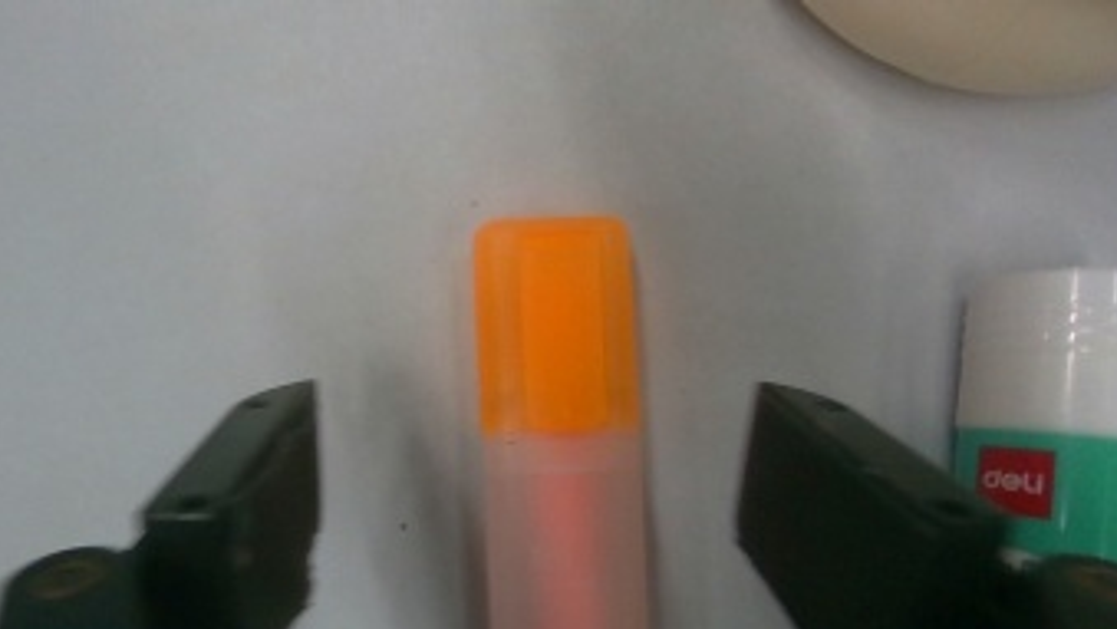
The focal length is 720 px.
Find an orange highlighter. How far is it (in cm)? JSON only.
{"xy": [561, 495], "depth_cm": 11.2}
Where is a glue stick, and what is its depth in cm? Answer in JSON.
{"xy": [1056, 446], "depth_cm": 10.7}
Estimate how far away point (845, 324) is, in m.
0.130
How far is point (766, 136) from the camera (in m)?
0.131
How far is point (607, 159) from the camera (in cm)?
13.0
